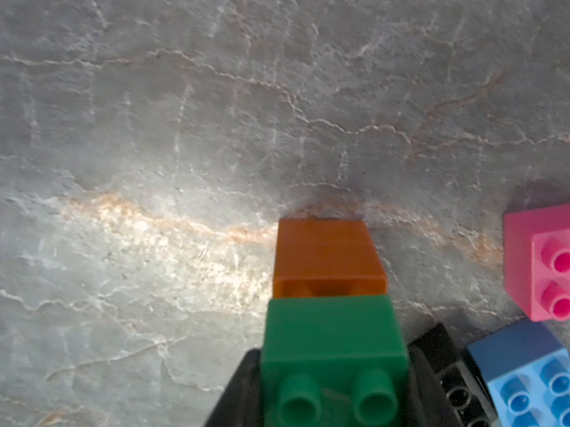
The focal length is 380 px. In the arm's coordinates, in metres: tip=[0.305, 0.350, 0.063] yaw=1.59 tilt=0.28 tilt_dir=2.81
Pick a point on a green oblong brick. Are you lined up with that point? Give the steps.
Green oblong brick: at (334, 333)
Spot straight below the gripper: (330, 375)
Error right in the image ≈ 0.000 m
Error up in the image ≈ 0.015 m
Image right, in the arm's axes = (cos(yaw), sin(yaw)) = (cos(1.59), sin(1.59)) = (-0.019, 1.000)
Image up, in the arm's axes = (-sin(yaw), cos(yaw)) = (-1.000, -0.019)
Move = error right × image right + error up × image up = 0.000 × (-0.019, 1.000) + 0.015 × (-1.000, -0.019) = (-0.015, 0.000) m
Goal = tip + move = (0.305, 0.350) + (-0.015, 0.000) = (0.290, 0.350) m
Distance to move = √((-0.015)² + 0.000²) = 0.015 m
Lined up (within 0.02 m)? 0.015 < 0.02, so yes
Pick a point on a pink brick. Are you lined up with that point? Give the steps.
Pink brick: at (561, 261)
Spot straight below the gripper: (330, 375)
Error right in the image ≈ 0.081 m
Error up in the image ≈ 0.011 m
Image right, in the arm's axes = (cos(yaw), sin(yaw)) = (cos(1.59), sin(1.59)) = (-0.019, 1.000)
Image up, in the arm's axes = (-sin(yaw), cos(yaw)) = (-1.000, -0.019)
Move = error right × image right + error up × image up = 0.081 × (-0.019, 1.000) + 0.011 × (-1.000, -0.019) = (-0.013, 0.081) m
Goal = tip + move = (0.305, 0.350) + (-0.013, 0.081) = (0.292, 0.431) m
Distance to move = √((-0.013)² + 0.081²) = 0.082 m
Lined up (within 0.02 m)? 0.082 ≥ 0.02, so no
